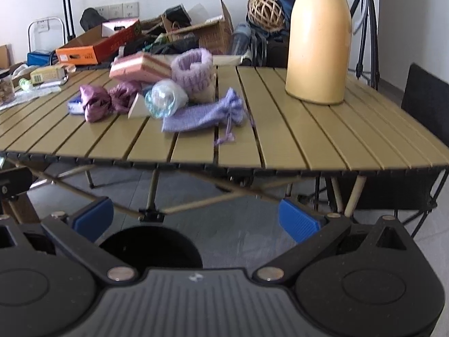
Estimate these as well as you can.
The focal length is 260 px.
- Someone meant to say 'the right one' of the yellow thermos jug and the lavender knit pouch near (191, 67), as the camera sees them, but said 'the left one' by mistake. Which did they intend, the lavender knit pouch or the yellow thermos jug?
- The yellow thermos jug.
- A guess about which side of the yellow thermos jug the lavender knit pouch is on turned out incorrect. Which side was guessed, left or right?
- Right.
